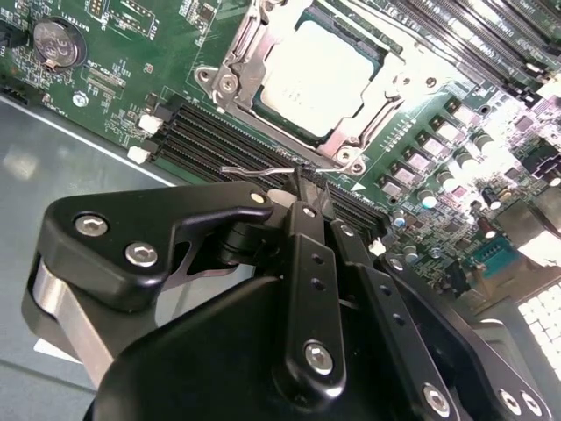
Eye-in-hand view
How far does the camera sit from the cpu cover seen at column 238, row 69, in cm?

Somewhere near 16.4 cm.

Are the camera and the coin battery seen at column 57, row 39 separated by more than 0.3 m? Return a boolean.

false

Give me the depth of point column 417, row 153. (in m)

The depth is 0.180 m.

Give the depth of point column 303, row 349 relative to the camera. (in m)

About 0.065 m from the camera.

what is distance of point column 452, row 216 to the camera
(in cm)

Roughly 21.0 cm from the viewpoint.

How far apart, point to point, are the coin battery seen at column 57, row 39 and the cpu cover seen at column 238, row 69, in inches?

Around 3.4 in, point to point.

